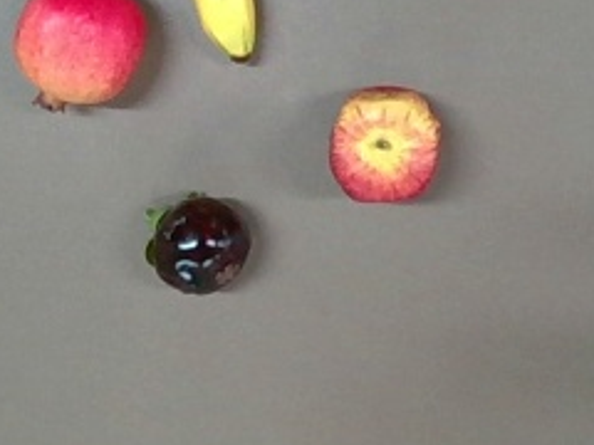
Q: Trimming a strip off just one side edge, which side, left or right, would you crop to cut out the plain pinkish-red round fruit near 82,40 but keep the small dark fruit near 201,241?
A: left
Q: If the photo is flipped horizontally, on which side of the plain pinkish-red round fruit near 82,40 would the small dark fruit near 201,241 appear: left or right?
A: left
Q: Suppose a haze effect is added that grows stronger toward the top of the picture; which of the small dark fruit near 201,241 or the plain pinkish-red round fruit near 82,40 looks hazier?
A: the plain pinkish-red round fruit
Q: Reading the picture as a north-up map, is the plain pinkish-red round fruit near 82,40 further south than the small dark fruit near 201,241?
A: no
